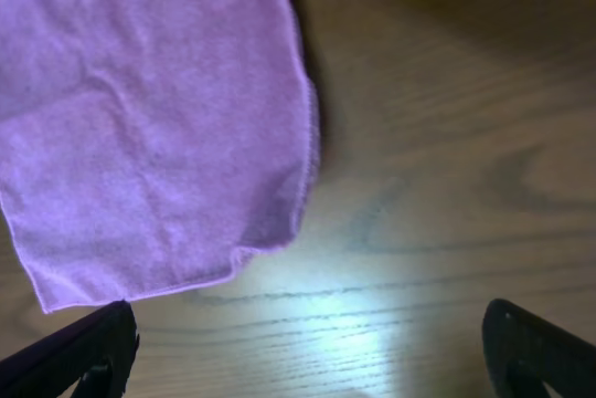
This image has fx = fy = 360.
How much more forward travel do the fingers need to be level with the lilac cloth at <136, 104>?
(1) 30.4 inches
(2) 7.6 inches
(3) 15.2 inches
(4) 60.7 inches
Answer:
2
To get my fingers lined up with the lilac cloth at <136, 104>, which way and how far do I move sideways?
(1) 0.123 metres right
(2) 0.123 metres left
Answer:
2
